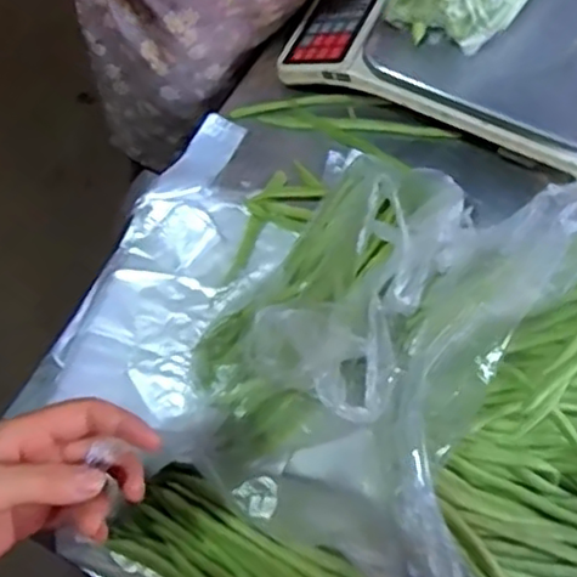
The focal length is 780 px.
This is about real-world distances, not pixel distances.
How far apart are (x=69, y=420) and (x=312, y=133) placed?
0.460 metres

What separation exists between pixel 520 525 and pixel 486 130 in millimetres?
340

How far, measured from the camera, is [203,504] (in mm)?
637

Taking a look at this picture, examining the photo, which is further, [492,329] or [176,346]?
[176,346]

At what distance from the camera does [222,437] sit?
64.1 centimetres

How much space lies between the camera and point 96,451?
44.0 centimetres

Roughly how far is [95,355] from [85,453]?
27.0 cm

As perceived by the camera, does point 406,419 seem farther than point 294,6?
No

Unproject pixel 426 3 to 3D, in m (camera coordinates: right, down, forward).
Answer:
(0.117, -0.242, 0.646)

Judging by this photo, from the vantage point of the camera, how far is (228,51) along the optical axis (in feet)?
2.605

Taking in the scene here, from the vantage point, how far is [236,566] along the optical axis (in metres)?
0.626

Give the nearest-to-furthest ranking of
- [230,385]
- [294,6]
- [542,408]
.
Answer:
1. [542,408]
2. [230,385]
3. [294,6]

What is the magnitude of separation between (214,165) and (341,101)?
148 millimetres

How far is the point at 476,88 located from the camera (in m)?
0.695

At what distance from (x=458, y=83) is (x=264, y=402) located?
0.334 meters

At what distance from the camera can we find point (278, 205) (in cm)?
73.7

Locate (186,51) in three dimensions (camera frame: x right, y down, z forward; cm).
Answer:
(-10.0, -23.4, 76.4)

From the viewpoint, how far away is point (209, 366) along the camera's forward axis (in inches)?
26.75

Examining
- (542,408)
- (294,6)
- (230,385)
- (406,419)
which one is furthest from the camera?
(294,6)

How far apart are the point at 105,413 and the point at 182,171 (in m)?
0.382

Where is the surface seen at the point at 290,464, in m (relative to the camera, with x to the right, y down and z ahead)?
(0.003, 0.148, 0.667)

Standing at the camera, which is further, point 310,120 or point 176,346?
point 310,120

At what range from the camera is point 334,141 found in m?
0.795
